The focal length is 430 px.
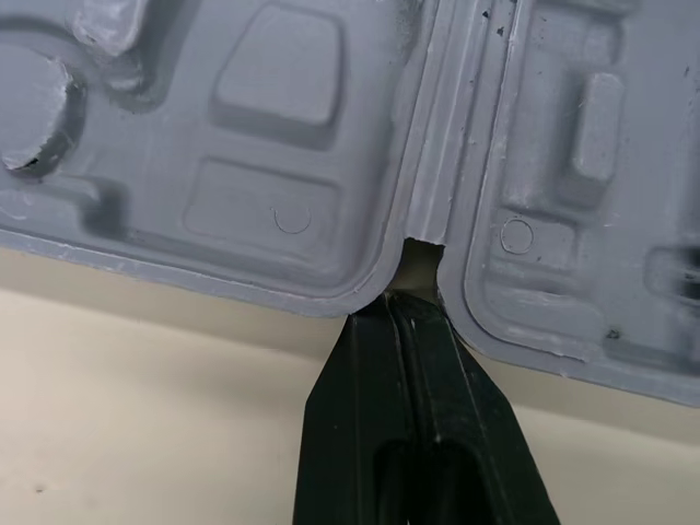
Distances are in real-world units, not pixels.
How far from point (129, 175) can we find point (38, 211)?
1.8cm

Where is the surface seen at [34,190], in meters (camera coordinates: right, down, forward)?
(-0.064, -0.015, 0.086)

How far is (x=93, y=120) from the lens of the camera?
92 millimetres

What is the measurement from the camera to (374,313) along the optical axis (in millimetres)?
84

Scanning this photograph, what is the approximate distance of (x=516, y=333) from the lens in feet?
0.27

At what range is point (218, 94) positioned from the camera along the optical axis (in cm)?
9.5

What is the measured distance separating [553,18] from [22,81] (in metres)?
0.12

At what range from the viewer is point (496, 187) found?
86 millimetres

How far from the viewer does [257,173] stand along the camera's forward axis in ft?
0.31

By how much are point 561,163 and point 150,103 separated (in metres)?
0.09

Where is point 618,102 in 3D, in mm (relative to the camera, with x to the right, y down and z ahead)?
(61, -37, 97)

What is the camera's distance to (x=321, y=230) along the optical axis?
93 millimetres

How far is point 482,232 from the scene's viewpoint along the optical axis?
0.276ft

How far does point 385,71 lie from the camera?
0.10 m

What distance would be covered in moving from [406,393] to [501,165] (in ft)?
0.17

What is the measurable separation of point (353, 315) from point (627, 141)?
0.07m

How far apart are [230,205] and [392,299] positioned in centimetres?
4.0

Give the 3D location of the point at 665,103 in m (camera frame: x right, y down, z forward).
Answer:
(0.074, -0.038, 0.100)
